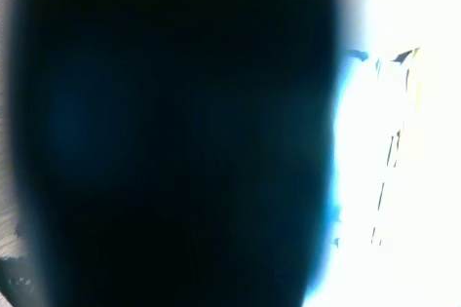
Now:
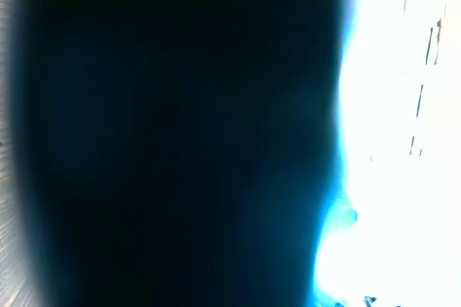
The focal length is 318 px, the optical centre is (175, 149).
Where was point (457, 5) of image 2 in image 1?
[413, 121]
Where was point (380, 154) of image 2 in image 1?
[345, 239]
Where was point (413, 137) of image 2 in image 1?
[375, 229]
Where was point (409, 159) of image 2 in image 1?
[370, 247]
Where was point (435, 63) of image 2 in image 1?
[394, 166]
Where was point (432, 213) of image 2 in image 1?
[388, 301]
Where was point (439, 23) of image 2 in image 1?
[398, 133]
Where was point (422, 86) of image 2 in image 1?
[383, 184]
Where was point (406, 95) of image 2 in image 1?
[370, 189]
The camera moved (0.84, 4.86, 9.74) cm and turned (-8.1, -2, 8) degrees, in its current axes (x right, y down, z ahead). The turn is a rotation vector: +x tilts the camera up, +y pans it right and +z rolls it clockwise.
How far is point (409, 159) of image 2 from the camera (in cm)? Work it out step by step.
Match in image 1: (370, 247)
Lens distortion: small
Without the rotation = (370, 247) rotated by (8.1, 2, -8) degrees = (389, 173)
Disparity in x = 389 - 409 = -20 px
Pixels from centre = 389 - 175 = 214 px
Depth = (focal length * move right - pixels from centre * move ahead) / disparity = (318 * 0.84 - 214 * 9.74) / (-20) = (267.12 - 2084.36) / (-20) = -1817.24 / (-20) = 90.9 cm
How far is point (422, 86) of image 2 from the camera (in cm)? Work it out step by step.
Match in image 1: (383, 184)
Lens distortion: small
Without the rotation = (383, 184) rotated by (8.1, 2, -8) degrees = (399, 109)
Disparity in x = 399 - 422 = -23 px
Pixels from centre = 399 - 175 = 224 px
Depth = (focal length * move right - pixels from centre * move ahead) / disparity = (318 * 0.84 - 224 * 9.74) / (-23) = (267.12 - 2181.76) / (-23) = -1914.64 / (-23) = 83.2 cm
